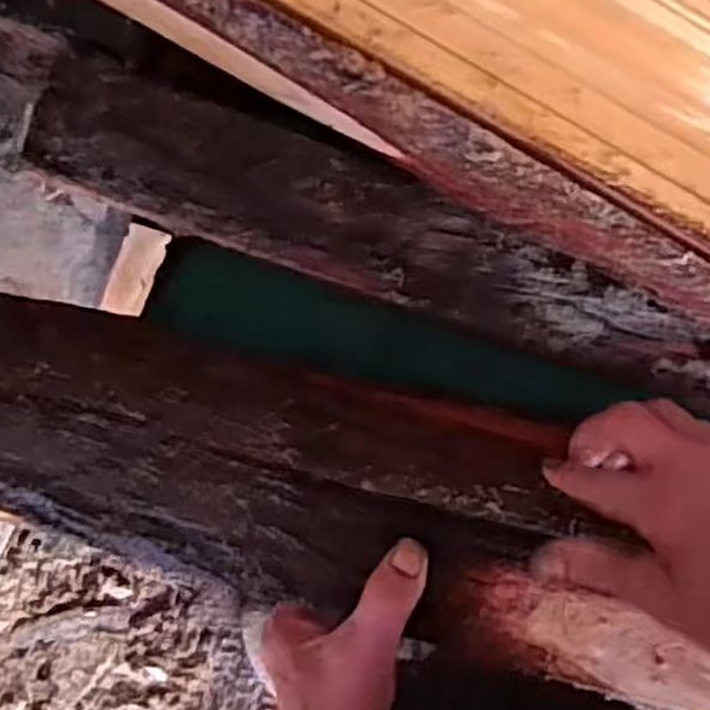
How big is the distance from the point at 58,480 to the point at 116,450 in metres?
0.033

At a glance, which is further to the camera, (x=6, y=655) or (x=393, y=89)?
(x=6, y=655)

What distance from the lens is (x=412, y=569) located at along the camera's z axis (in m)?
0.430

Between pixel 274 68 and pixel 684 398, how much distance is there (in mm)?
298

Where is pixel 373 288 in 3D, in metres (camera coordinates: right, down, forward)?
(0.010, -0.038, 0.489)

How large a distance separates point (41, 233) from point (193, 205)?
50.2cm

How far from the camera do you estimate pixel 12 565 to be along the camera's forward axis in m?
1.204

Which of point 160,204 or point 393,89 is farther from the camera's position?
point 160,204

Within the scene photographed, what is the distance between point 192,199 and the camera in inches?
18.85

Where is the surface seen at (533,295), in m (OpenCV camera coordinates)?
(0.101, -0.034, 0.496)

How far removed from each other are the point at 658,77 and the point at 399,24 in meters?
0.137

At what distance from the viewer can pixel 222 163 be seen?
0.475 meters

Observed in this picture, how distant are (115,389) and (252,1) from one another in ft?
0.681

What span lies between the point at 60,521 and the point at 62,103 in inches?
8.82

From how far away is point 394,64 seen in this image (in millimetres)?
426

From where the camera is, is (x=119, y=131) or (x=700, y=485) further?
(x=119, y=131)

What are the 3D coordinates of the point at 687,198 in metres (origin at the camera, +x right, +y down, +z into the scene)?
(0.168, -0.080, 0.443)

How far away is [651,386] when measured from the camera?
50.2 centimetres

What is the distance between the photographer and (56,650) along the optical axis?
1247 millimetres

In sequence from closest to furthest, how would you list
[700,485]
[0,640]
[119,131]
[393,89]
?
[700,485] < [393,89] < [119,131] < [0,640]

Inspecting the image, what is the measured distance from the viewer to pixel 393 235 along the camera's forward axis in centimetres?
49.2

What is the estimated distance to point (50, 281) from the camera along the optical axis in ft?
3.242

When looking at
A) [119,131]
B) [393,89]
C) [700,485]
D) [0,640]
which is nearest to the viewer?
[700,485]
